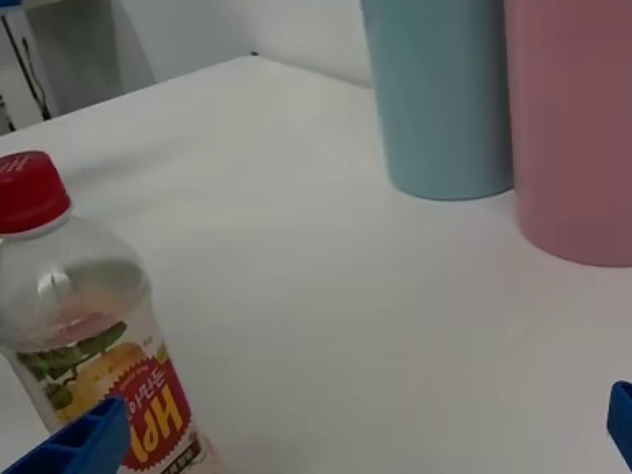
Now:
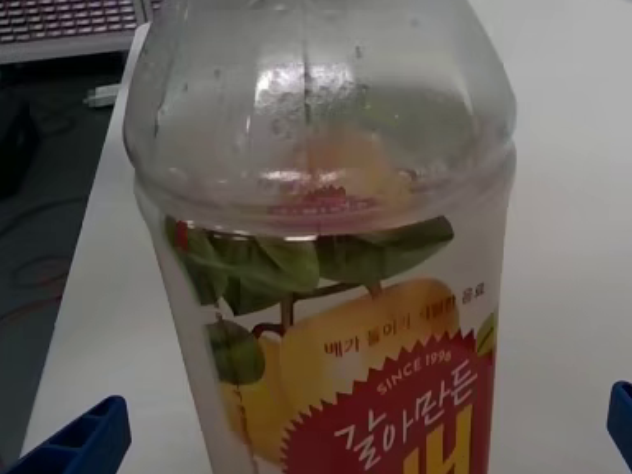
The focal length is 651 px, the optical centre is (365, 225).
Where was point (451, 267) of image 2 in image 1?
[133, 335]
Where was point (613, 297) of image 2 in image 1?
[287, 306]
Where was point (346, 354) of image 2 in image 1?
[102, 379]
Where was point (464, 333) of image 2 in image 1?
[150, 357]
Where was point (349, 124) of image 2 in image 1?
[76, 302]
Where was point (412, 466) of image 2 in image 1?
[149, 417]
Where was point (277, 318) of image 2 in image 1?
[71, 374]
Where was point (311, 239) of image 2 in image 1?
[74, 344]
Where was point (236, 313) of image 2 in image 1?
[54, 379]
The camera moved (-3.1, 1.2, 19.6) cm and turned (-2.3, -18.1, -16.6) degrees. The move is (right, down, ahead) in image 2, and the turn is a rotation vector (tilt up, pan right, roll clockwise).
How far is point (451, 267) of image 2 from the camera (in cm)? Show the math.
In image 1: (133, 335)
Lens distortion: small
Without the rotation = (133, 335) rotated by (2.3, 18.1, 16.6) degrees = (329, 265)
Disparity in x = 329 - 451 = -122 px
Pixels from centre = 329 - 365 = -36 px
Depth = (focal length * move right - pixels from centre * move ahead) / disparity = (651 * (-3.1) - (-36) * 19.6) / (-122) = (-2018.1 - (-705.6)) / (-122) = -1312.5 / (-122) = 10.8 cm
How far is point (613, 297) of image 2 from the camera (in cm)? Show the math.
In image 1: (287, 306)
Lens distortion: small
Without the rotation = (287, 306) rotated by (2.3, 18.1, 16.6) degrees = (475, 284)
Disparity in x = 475 - 613 = -138 px
Pixels from centre = 475 - 365 = 110 px
Depth = (focal length * move right - pixels from centre * move ahead) / disparity = (651 * (-3.1) - 110 * 19.6) / (-138) = (-2018.1 - 2156) / (-138) = -4174.1 / (-138) = 30.2 cm
